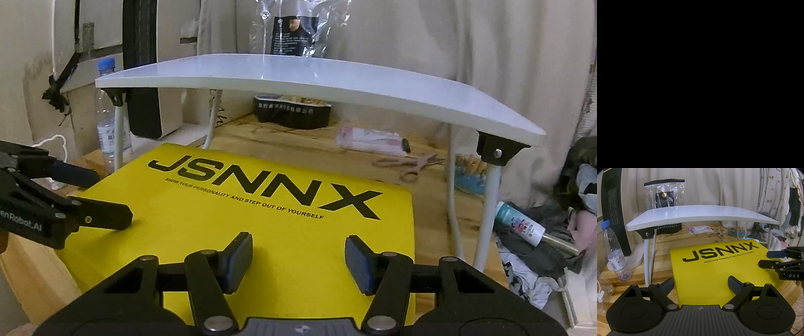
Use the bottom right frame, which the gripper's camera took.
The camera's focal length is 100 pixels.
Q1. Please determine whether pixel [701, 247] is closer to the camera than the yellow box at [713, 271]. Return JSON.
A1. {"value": false}

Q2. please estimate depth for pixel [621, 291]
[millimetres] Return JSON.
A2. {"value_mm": 231}

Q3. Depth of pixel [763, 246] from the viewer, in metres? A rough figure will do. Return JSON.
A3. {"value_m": 0.27}

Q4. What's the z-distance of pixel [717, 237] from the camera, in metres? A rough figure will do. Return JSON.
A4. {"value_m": 0.61}

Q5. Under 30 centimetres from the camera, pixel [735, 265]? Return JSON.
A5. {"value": true}

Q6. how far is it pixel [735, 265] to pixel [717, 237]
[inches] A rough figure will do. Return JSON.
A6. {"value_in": 17}

